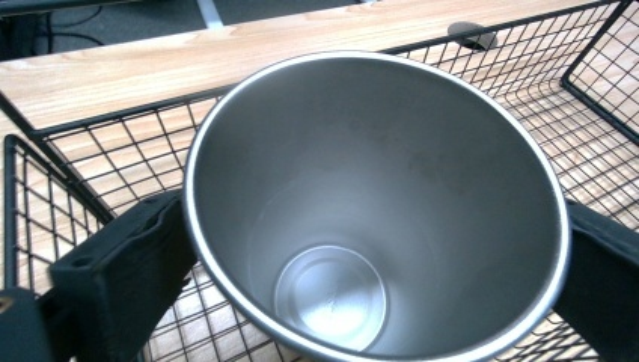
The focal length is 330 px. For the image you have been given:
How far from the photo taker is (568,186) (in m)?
0.221

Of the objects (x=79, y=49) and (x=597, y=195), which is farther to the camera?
(x=79, y=49)

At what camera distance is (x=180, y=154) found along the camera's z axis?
8.31 inches

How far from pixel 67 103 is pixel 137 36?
1.295 meters

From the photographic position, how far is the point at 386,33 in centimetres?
30.8

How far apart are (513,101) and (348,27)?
0.523 ft

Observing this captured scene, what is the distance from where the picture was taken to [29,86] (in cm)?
23.5

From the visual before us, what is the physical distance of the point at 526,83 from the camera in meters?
0.283

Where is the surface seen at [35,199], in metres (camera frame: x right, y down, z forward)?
(-0.163, 0.011, 0.186)

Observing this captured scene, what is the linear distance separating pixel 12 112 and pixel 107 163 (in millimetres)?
100

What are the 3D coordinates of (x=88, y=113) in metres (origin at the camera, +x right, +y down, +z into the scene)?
(-0.161, -0.047, 0.225)

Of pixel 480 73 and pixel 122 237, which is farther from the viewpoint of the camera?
pixel 480 73

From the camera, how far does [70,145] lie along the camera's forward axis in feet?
0.686

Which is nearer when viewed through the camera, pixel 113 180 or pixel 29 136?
pixel 29 136

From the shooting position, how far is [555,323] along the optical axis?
6.64 inches

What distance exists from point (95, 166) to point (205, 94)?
0.113m

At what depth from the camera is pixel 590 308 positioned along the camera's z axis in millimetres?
64
